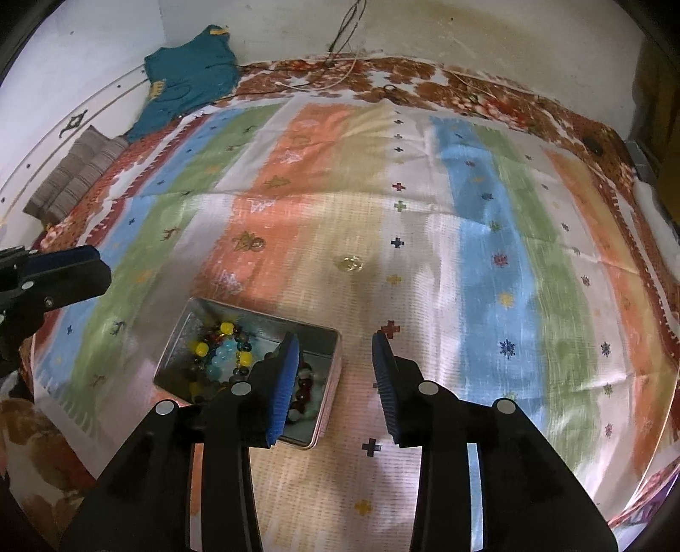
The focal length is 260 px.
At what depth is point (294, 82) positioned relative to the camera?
65.9cm

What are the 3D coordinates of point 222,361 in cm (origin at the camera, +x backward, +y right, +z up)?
(-23.5, -11.8, -8.4)

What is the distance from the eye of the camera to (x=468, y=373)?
22.4 centimetres

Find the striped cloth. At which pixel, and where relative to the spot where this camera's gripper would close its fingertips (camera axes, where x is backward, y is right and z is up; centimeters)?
(480, 238), offset (-18.3, 18.8, 9.0)

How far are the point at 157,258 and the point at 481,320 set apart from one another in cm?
42.8

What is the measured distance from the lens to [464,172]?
39.6cm

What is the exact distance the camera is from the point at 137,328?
9.69 inches

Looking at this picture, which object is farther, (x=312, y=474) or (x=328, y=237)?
(x=328, y=237)

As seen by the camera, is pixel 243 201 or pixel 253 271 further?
pixel 243 201

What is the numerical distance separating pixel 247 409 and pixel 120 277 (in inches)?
15.00

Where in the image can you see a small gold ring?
[352,263]

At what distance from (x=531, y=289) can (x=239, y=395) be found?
0.34m

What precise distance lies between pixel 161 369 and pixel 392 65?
39.29 inches

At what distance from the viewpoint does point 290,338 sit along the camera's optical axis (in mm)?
108

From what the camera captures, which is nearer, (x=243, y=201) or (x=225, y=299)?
(x=225, y=299)

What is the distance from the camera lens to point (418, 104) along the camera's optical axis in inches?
22.62

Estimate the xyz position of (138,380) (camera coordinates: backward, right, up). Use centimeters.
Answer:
(-21.1, -22.5, -11.4)

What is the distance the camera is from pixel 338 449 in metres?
0.19

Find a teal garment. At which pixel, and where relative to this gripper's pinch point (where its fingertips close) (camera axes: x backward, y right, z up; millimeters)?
(191, 81), offset (-491, -529, 740)

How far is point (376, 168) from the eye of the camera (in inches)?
15.54
